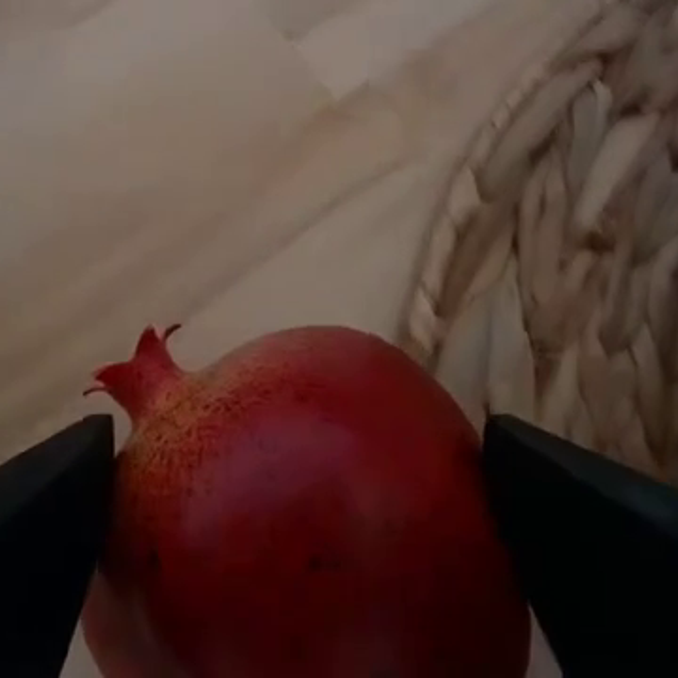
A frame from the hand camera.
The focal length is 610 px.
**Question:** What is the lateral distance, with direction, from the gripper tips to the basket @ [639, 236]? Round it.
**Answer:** 0.08 m to the right.

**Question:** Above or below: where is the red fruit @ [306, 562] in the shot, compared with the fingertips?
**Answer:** Below.

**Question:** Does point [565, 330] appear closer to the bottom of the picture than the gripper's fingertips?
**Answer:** No.

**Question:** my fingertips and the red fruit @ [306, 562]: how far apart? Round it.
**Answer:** 0.03 m.

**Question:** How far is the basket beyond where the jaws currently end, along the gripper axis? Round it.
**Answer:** 0.05 m.

